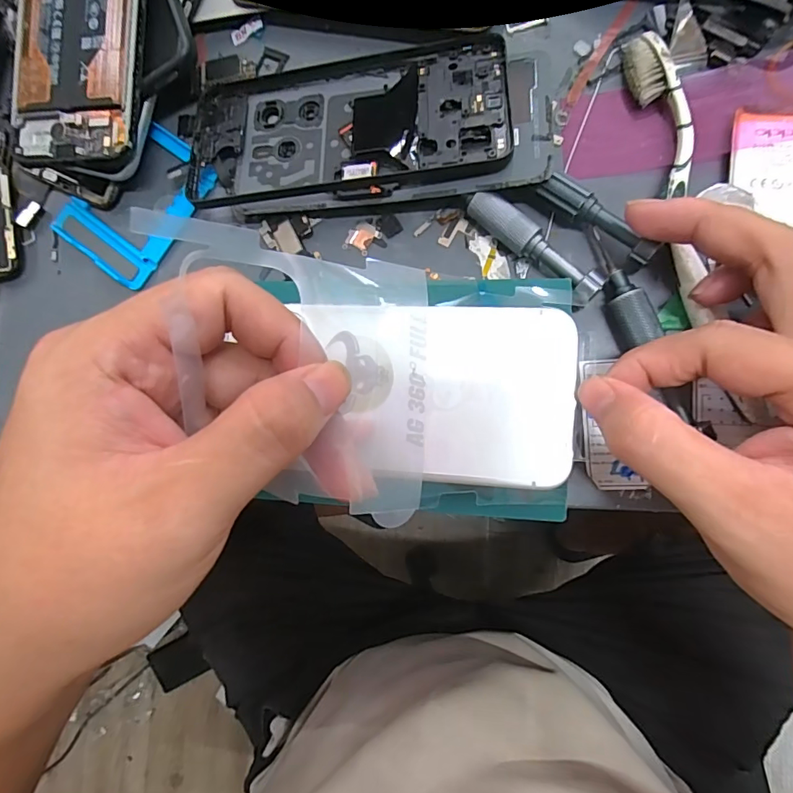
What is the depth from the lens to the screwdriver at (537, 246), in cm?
22.7
